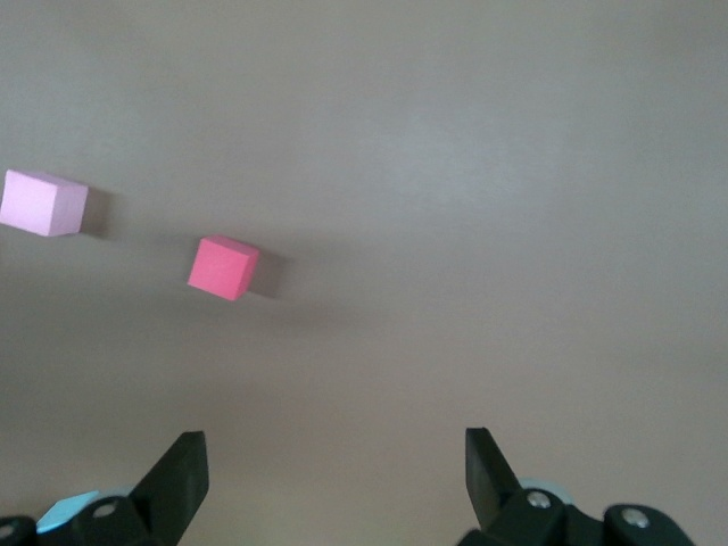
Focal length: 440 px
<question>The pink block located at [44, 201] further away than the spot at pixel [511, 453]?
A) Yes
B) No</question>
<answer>B) No</answer>
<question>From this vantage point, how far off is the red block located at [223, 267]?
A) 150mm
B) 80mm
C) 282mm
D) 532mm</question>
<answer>D) 532mm</answer>
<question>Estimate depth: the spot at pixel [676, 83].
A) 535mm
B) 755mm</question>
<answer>A) 535mm</answer>
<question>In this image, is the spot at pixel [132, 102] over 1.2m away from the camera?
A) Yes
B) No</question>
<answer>B) No</answer>
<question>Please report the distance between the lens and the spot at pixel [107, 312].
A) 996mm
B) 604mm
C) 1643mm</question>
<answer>B) 604mm</answer>
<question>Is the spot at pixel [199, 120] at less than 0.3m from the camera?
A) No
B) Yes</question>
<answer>A) No</answer>
